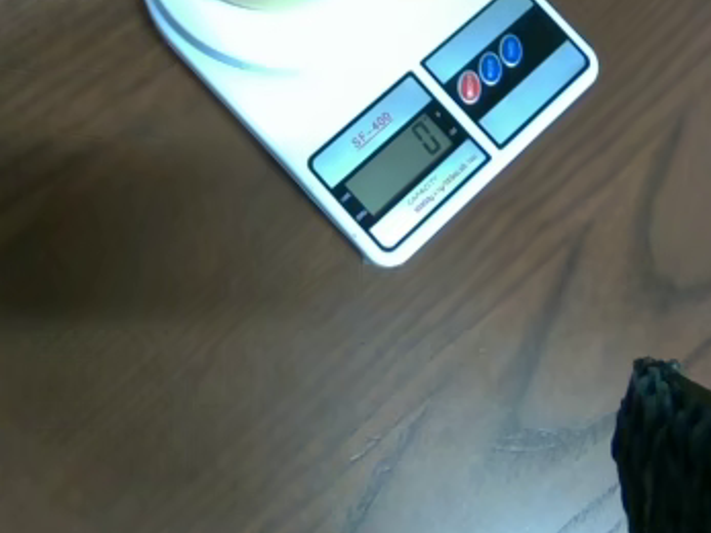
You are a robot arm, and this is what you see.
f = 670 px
lateral delta fingertips to the white scale at x=396, y=83
[metres] A rough figure will do. Use a full sentence.
In the left-right direction, the white scale at x=396, y=83 is displaced from the claw by 0.04 m right.

How far to the side of the end effector does the red button at x=470, y=83 lie (metres)? A rough figure will do. Use a full sentence.
The off-center distance of the red button at x=470, y=83 from the gripper centerline is 0.08 m right.

how much further forward from the fingertips to the red button at x=470, y=83
[metres] A rough figure will do. Use a full sentence.
Along the gripper's pointing direction, the red button at x=470, y=83 lies ahead of the fingertips by 0.23 m.

Compute the distance along the gripper's forward axis from the finger tips to the white scale at x=396, y=83. [metres] A rough figure will do. Use a full sentence.
To be level with the white scale at x=396, y=83, the gripper must still advance 0.23 m.

